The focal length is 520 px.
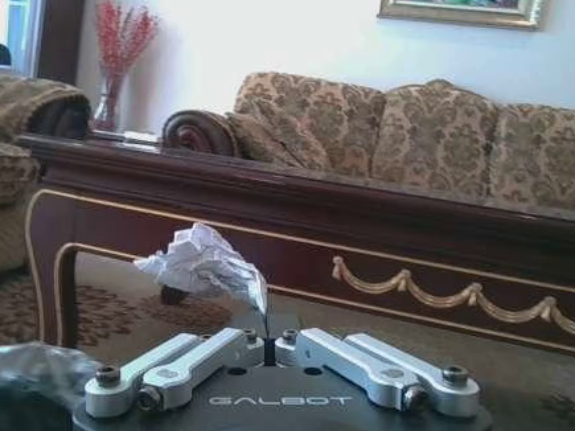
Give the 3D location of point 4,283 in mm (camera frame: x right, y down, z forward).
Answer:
(-896, 217, 1562)

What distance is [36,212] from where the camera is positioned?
0.966 meters

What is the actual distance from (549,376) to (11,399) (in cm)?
164.8

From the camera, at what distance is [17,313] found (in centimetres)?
135.3

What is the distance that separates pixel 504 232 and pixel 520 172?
179.6cm

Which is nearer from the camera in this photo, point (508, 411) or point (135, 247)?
point (135, 247)

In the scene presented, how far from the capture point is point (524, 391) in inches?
58.00

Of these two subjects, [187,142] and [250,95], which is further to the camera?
[250,95]

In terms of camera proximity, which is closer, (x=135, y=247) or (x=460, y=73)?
(x=135, y=247)

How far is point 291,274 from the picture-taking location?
2.965 feet

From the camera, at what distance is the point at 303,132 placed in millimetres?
2211

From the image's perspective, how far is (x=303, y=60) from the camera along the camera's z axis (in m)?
2.919

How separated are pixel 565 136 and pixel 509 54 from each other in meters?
0.579

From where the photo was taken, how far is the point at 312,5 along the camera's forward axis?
287.8 centimetres

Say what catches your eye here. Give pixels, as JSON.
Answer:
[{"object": "trash", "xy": [202, 258]}]

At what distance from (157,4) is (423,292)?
274.5cm

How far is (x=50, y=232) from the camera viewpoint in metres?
0.972

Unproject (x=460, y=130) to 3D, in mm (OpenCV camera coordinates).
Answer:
(816, -407, 2534)
